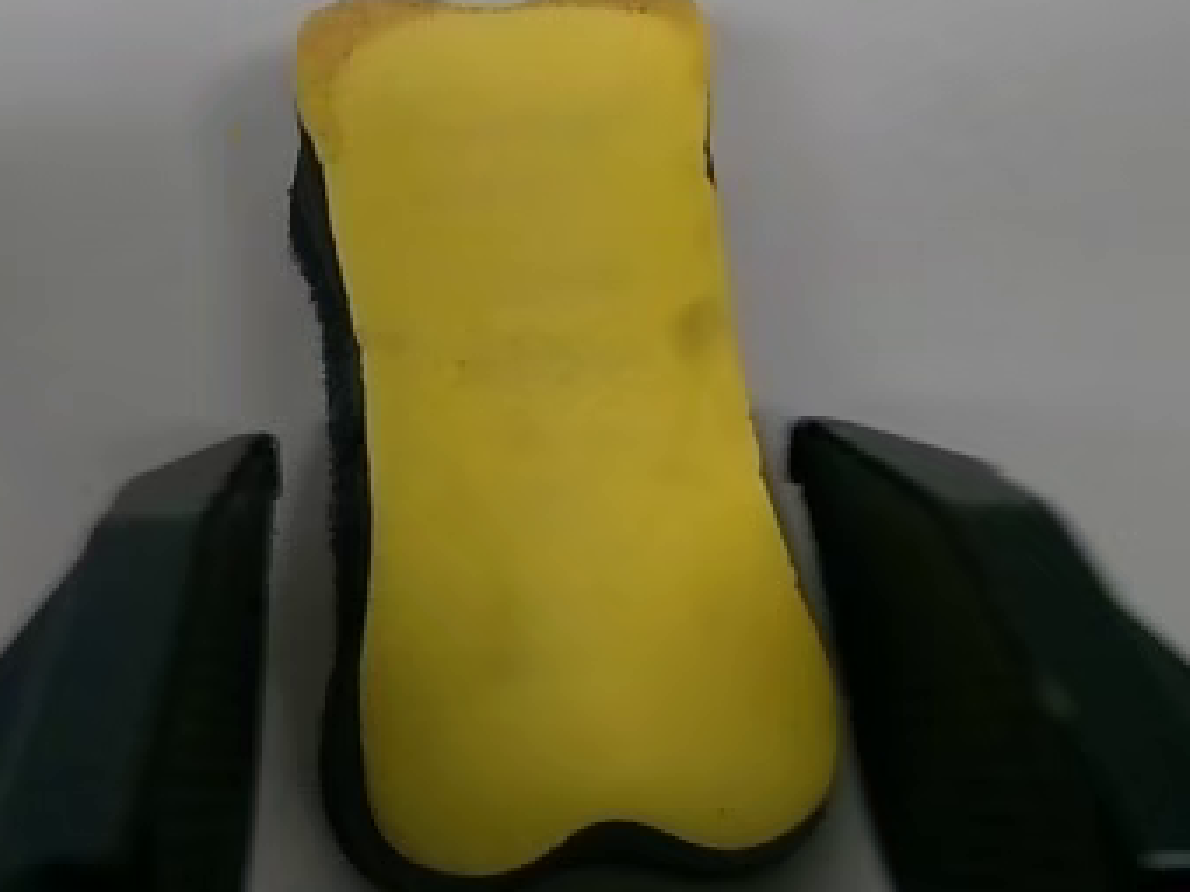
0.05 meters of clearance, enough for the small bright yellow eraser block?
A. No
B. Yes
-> B
